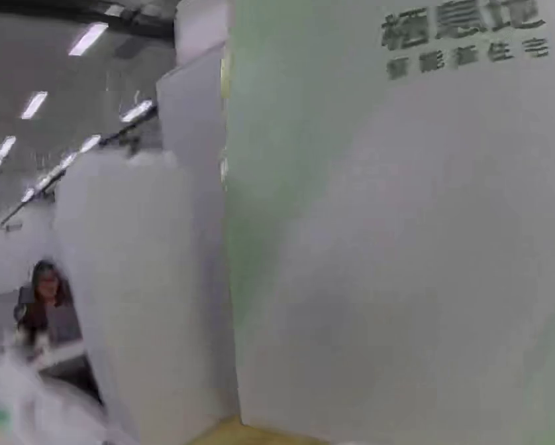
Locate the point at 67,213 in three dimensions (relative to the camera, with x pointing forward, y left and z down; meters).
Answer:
(0.749, 0.453, -0.039)

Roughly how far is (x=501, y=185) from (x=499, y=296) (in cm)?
18.3

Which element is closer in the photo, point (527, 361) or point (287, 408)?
point (527, 361)

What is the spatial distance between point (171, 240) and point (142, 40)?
4.491m

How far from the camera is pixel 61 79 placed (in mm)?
4037

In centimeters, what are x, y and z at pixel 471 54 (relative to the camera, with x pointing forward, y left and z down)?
(58.6, -32.7, -32.1)

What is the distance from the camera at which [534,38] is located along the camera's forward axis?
51.7cm

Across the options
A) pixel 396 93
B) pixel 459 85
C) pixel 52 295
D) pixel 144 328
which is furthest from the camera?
pixel 52 295

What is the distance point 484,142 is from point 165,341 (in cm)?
75.5

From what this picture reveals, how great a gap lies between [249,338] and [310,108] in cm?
52.4

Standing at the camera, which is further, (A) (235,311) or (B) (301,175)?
(A) (235,311)

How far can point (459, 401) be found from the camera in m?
0.539

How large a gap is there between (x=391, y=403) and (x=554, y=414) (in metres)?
0.302

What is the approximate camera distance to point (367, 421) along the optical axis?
0.646m

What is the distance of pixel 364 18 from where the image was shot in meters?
0.726

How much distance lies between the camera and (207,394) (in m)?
0.863

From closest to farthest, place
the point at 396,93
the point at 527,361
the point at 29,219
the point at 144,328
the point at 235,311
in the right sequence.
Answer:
1. the point at 527,361
2. the point at 396,93
3. the point at 144,328
4. the point at 235,311
5. the point at 29,219

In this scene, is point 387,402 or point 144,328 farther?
point 144,328

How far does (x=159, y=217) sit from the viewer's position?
0.833m

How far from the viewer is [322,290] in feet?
2.386

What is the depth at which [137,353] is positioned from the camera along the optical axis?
2.426 ft

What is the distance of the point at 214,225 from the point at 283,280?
0.855 feet

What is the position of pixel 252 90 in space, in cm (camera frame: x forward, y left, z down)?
(88.5, 6.7, -31.6)
